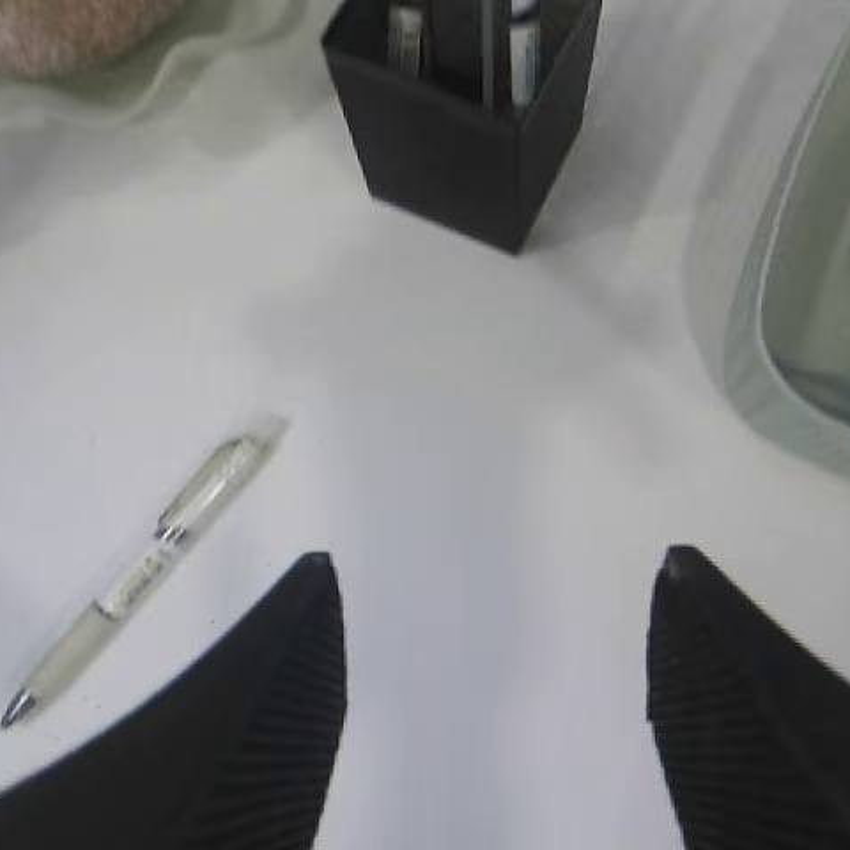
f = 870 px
How far forward is the pen @ (146, 574), measured from the fingertips along where the gripper points?
A. 17.7cm
B. 31.1cm
C. 54.5cm
A
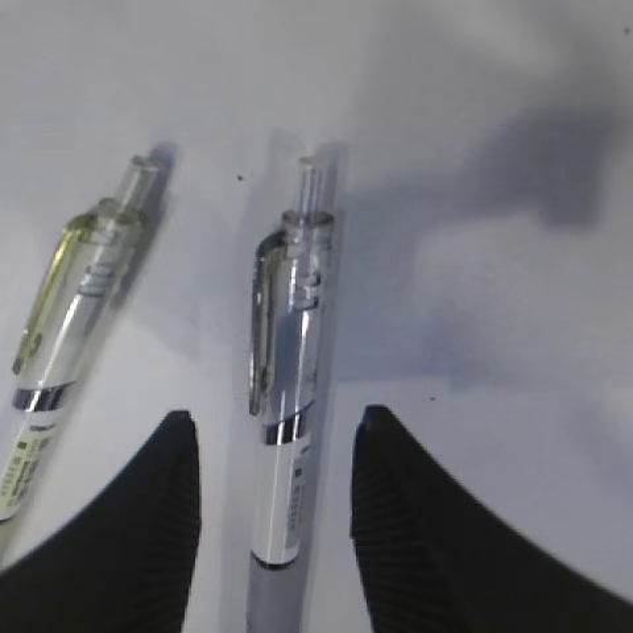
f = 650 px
How far forward is the grey pen @ (290, 435), measured from the fingertips along where the gripper points?
A. 14.4cm
B. 7.2cm
C. 3.6cm
D. 1.8cm
D
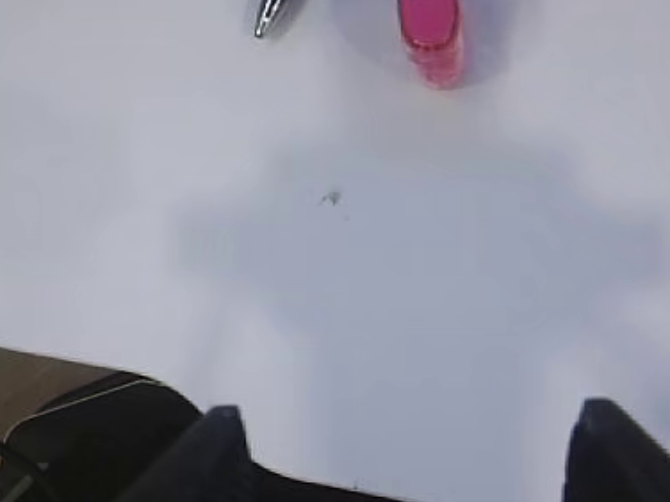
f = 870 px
How far forward is the pink sharpener @ (430, 16), measured from the fingertips along where the gripper points?
A. 1.9cm
B. 4.0cm
C. 8.4cm
D. 17.5cm
D
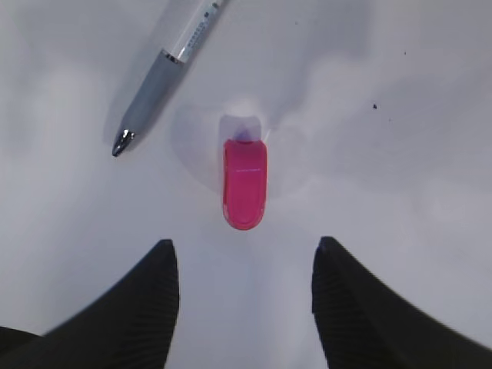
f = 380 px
How far forward is the pen @ (154, 92), measured from the fingertips along where the gripper points?
A. 7.4cm
B. 4.2cm
A
